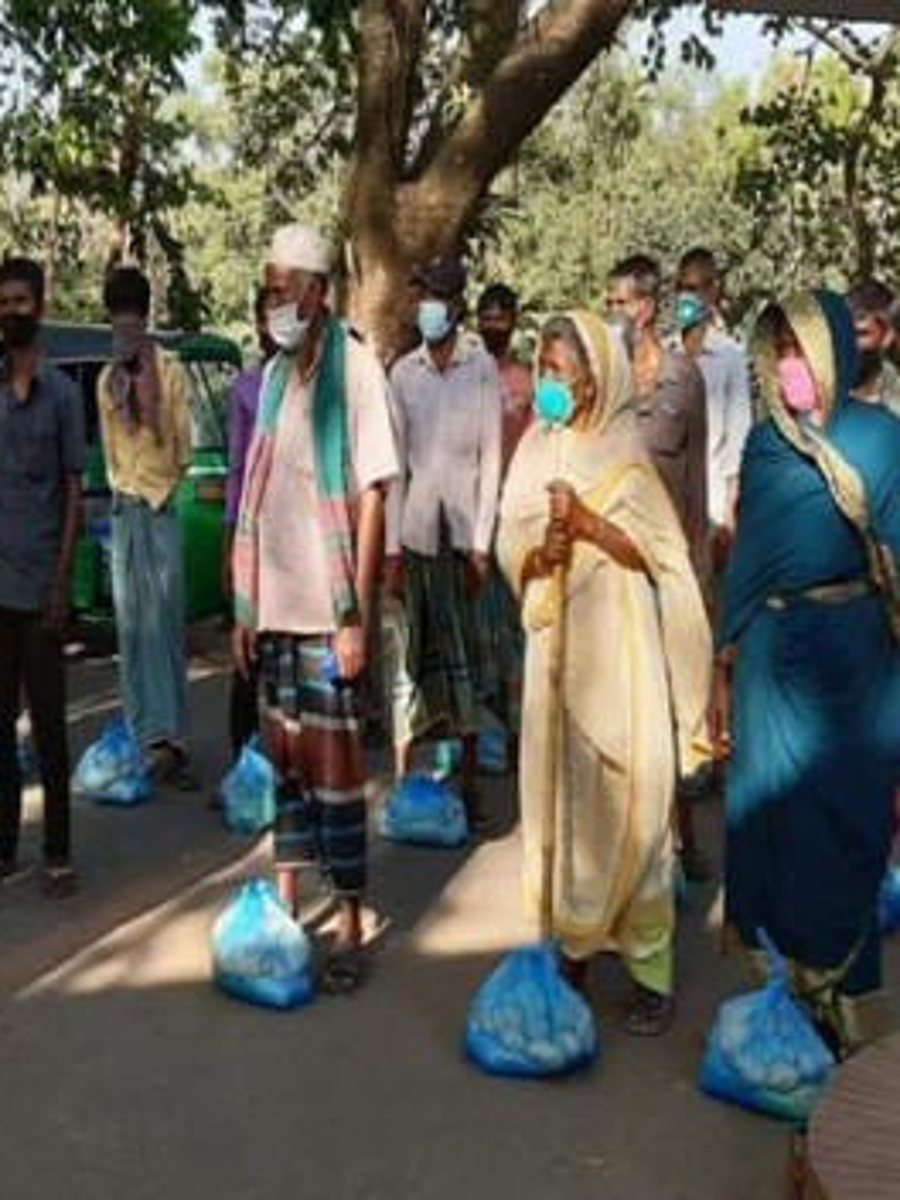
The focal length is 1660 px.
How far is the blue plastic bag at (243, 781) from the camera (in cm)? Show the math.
Edge pixels: (250, 740), (252, 835)
Actual size ~ 36.2 cm
Size in pixels = sqrt((252 - 250)**2 + (835 - 740)**2) = 95 px
Depth = focal length * actual size / size in pixels = 1660 * 36.2 / 95 = 632.5 cm
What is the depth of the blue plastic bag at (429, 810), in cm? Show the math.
Edge pixels: (379, 819), (467, 819)
Actual size ~ 32.2 cm
Size in pixels = 467 - 379 = 88 px
Depth = focal length * actual size / size in pixels = 1660 * 32.2 / 88 = 607.4 cm
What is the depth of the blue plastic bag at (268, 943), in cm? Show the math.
Edge pixels: (261, 877), (261, 1007)
Actual size ~ 35.4 cm
Size in pixels = 1007 - 877 = 130 px
Depth = focal length * actual size / size in pixels = 1660 * 35.4 / 130 = 452.0 cm
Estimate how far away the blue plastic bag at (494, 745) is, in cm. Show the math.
Edge pixels: (490, 712), (492, 773)
Actual size ~ 27.1 cm
Size in pixels = sqrt((492 - 490)**2 + (773 - 712)**2) = 61 px
Depth = focal length * actual size / size in pixels = 1660 * 27.1 / 61 = 737.5 cm
